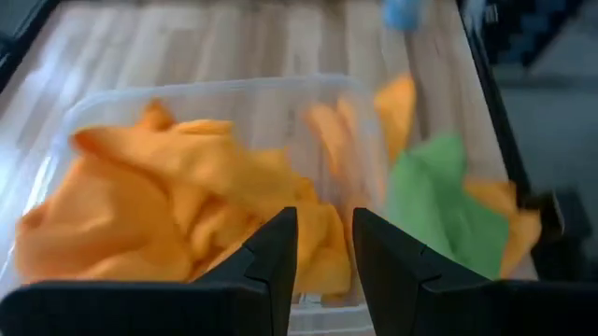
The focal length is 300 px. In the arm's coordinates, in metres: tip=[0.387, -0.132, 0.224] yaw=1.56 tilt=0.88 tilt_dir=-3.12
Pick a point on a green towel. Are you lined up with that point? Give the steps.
Green towel: at (433, 209)
Going straight down, the gripper lands at: (323, 293)
Error right in the image: about 0.091 m
Error up in the image: about 0.058 m
Image right, in the arm's axes = (cos(yaw), sin(yaw)) = (cos(1.56), sin(1.56)) = (0.011, 1.000)
Image up, in the arm's axes = (-sin(yaw), cos(yaw)) = (-1.000, 0.011)
Move = error right * image right + error up * image up = 0.091 * (0.011, 1.000) + 0.058 * (-1.000, 0.011) = (-0.057, 0.092) m
Goal = tip + move = (0.387, -0.132) + (-0.057, 0.092) = (0.330, -0.040) m
Length of the move = sqrt((-0.057)^2 + 0.092^2) = 0.108 m
Lined up (within 0.02 m)? 0.108 >= 0.02, so no
